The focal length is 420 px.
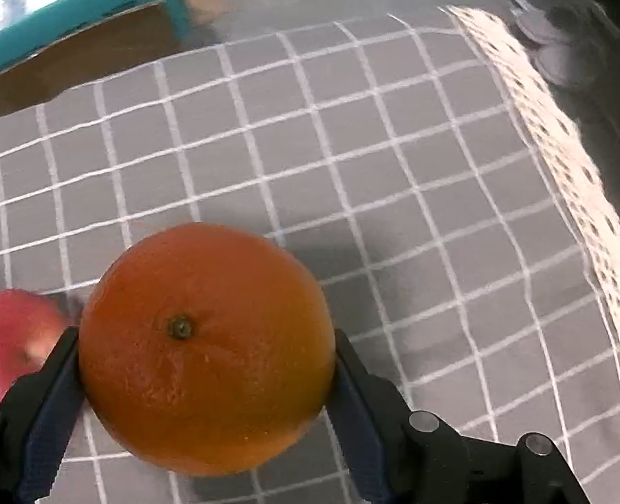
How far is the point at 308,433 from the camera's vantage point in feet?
0.639

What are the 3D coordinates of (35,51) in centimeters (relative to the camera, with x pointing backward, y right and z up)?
(-33.2, -27.0, 20.8)

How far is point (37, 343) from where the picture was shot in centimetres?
15.2

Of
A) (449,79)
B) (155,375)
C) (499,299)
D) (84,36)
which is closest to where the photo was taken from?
(155,375)

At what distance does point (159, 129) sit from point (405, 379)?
19.4 cm

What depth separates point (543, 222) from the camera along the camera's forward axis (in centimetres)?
21.6

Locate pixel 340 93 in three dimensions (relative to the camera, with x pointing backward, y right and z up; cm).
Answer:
(-23.9, 2.1, 9.2)

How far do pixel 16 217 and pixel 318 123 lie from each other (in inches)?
7.62

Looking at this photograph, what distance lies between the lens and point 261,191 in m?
0.233

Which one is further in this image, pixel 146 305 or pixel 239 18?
pixel 239 18

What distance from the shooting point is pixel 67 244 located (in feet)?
0.709

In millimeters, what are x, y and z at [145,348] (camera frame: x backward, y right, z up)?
(-84, -34, -21)

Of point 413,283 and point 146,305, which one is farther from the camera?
point 413,283

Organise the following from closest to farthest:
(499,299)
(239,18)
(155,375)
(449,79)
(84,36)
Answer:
(155,375), (499,299), (449,79), (84,36), (239,18)

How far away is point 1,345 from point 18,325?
13mm

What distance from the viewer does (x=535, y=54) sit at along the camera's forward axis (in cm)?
76.9

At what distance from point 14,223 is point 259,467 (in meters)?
0.202

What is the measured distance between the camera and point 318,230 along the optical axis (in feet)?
0.751

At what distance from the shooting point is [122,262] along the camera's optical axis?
0.315 ft

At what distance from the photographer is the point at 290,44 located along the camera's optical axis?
0.241 meters

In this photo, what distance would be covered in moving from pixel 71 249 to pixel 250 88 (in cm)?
14.2

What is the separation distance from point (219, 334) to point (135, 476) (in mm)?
150

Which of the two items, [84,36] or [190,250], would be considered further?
[84,36]
